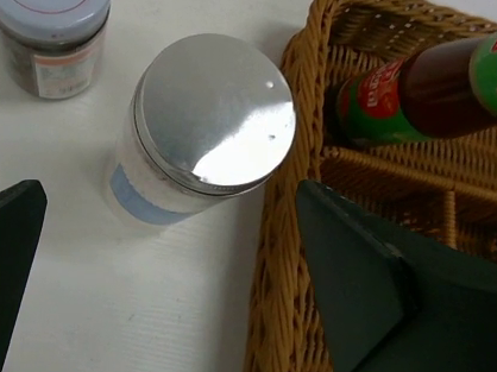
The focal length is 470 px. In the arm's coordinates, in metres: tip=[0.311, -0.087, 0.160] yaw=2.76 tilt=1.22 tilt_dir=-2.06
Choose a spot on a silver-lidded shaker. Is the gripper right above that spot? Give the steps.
Silver-lidded shaker: at (209, 126)
Going straight down, the gripper lands at: (109, 241)
Gap right in the image ≈ 0.014 m
Gap up in the image ≈ 0.023 m
Image right, in the arm's axes = (cos(yaw), sin(yaw)) = (cos(2.76), sin(2.76)) = (-0.928, 0.372)
Image up, in the arm's axes = (-sin(yaw), cos(yaw)) = (-0.372, -0.928)
Move = gap right * image right + gap up * image up = 0.014 * (-0.928, 0.372) + 0.023 * (-0.372, -0.928) = (-0.022, -0.016) m
Goal = tip + move = (0.311, -0.087) + (-0.022, -0.016) = (0.289, -0.103) m
Distance to move = sqrt((-0.022)^2 + (-0.016)^2) = 0.027 m
Lined up (within 0.02 m)? 0.027 >= 0.02, so no
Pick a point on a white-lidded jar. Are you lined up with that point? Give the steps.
White-lidded jar: at (46, 8)
Going straight down, the gripper lands at: (109, 241)
Gap right in the image ≈ -0.045 m
Gap up in the image ≈ 0.094 m
Image right, in the arm's axes = (cos(yaw), sin(yaw)) = (cos(2.76), sin(2.76)) = (-0.928, 0.372)
Image up, in the arm's axes = (-sin(yaw), cos(yaw)) = (-0.372, -0.928)
Move = gap right * image right + gap up * image up = -0.045 * (-0.928, 0.372) + 0.094 * (-0.372, -0.928) = (0.007, -0.104) m
Goal = tip + move = (0.311, -0.087) + (0.007, -0.104) = (0.318, -0.191) m
Distance to move = sqrt(0.007^2 + (-0.104)^2) = 0.104 m
Lined up (within 0.02 m)? 0.104 >= 0.02, so no
